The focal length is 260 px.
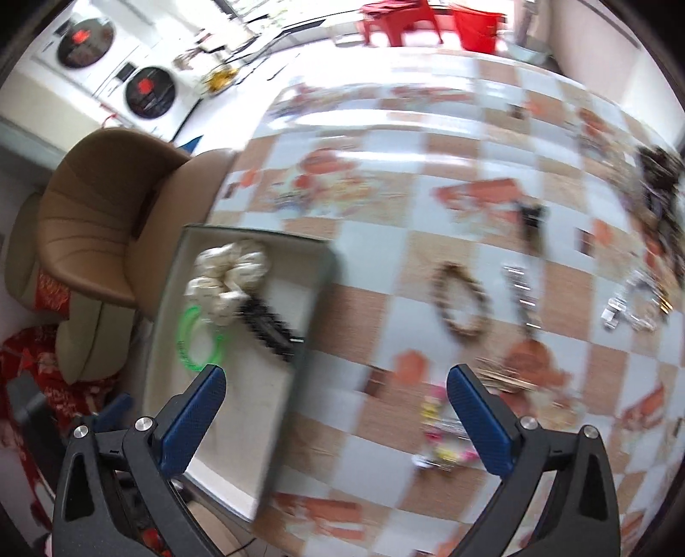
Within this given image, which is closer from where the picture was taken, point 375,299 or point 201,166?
point 375,299

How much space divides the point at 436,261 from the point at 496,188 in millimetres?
102

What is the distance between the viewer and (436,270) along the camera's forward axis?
215 mm

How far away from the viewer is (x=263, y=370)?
0.803 feet

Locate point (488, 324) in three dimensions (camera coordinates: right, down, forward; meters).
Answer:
(0.126, 0.026, 0.190)

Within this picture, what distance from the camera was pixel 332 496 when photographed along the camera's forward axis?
7.76 inches

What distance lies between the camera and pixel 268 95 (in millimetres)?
1291

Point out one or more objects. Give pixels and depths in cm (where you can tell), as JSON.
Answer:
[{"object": "brown beaded bracelet", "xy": [463, 300]}, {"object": "silver clip", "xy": [519, 291], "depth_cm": 18.4}]

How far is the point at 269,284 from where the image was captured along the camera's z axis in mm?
262

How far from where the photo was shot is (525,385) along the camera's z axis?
165mm

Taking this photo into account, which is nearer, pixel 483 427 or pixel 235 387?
pixel 483 427

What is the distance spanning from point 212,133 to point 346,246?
1739 mm

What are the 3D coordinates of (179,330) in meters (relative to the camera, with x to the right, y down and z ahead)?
(-0.204, 0.049, 0.297)

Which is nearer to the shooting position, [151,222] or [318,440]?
[318,440]

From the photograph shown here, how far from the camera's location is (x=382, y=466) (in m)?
0.19

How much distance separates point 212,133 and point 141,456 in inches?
75.15

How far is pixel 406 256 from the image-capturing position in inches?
8.92

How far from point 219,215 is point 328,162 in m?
0.16
